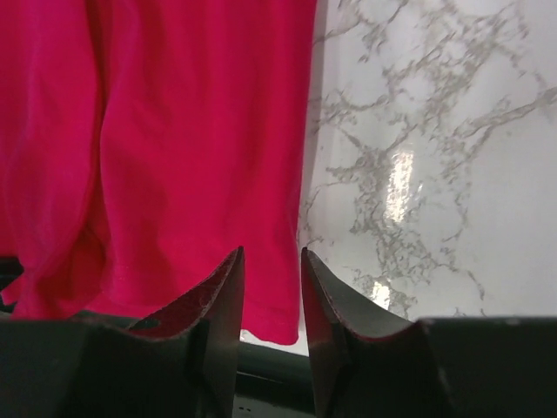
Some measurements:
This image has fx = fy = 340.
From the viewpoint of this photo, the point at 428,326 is 1.4 in away.
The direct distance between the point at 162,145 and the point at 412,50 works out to 5.3 in.
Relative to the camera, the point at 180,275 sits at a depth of 7.8 in.
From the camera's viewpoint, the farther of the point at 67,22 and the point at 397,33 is the point at 67,22.
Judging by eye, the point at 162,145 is 7.3 in from the camera.
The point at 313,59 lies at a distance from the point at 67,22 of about 5.3 in.
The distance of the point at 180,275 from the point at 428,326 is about 7.0 in.
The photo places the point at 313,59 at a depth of 6.6 in.
